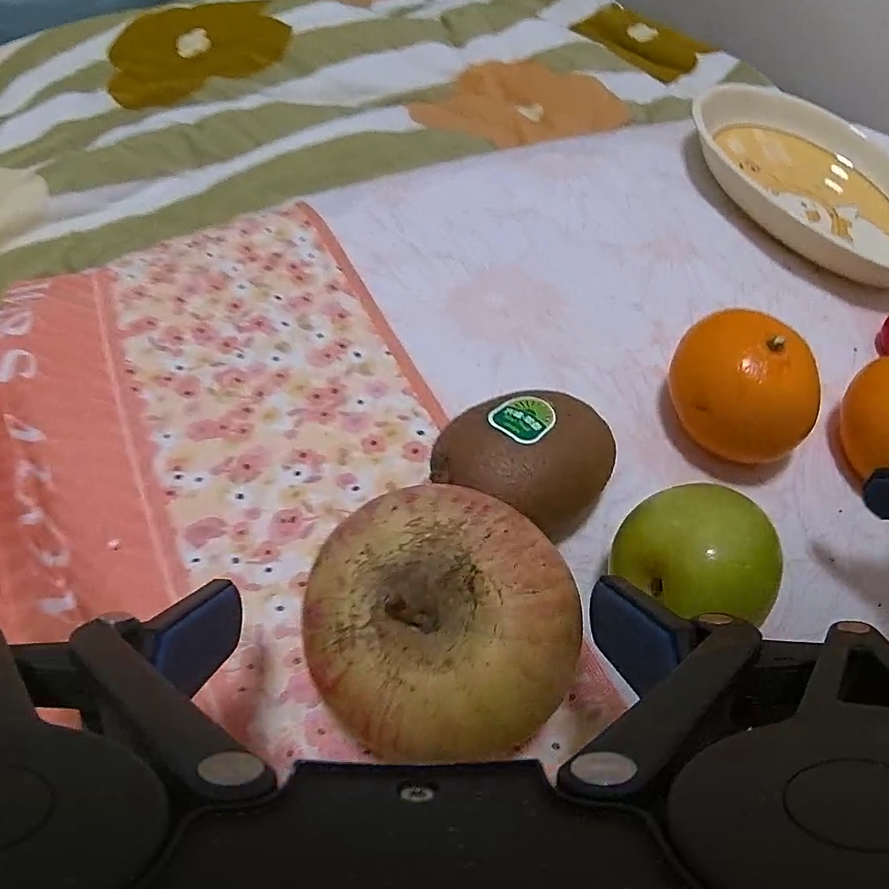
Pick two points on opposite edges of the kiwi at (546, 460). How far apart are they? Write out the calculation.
Real size ≈ 5.3 cm
Edge pixels: (457, 415), (604, 489)
Size in the image = √((604 − 457)² + (489 − 415)²) = 165 px
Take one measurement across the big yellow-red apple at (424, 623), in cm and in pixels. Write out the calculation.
Real size ≈ 6.7 cm
Edge pixels: (302, 623), (582, 623)
Size in the image = 582 − 302 = 280 px
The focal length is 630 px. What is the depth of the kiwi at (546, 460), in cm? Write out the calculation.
Distance = focal length × real size / size in the image = 630 × 5.3 / 165 = 20.2 cm
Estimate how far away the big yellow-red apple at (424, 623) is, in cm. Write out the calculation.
Distance = focal length × real size / size in the image = 630 × 6.7 / 280 = 15.1 cm
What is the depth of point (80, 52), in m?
0.70
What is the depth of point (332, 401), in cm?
23.9
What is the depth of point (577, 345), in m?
0.26
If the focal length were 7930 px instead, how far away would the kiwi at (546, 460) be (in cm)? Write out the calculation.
Distance = focal length × real size / size in the image = 7930 × 5.3 / 165 = 254.7 cm
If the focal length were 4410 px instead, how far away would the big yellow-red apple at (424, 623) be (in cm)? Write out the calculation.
Distance = focal length × real size / size in the image = 4410 × 6.7 / 280 = 105.5 cm
